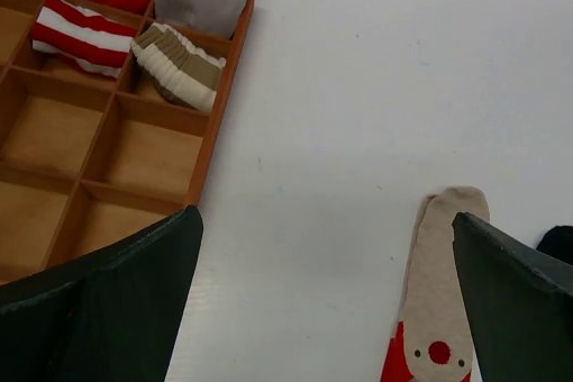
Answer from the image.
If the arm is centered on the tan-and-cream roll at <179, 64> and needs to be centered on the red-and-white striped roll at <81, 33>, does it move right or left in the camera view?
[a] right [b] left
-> [b]
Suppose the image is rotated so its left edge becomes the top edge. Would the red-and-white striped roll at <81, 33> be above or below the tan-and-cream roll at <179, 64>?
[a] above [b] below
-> [a]
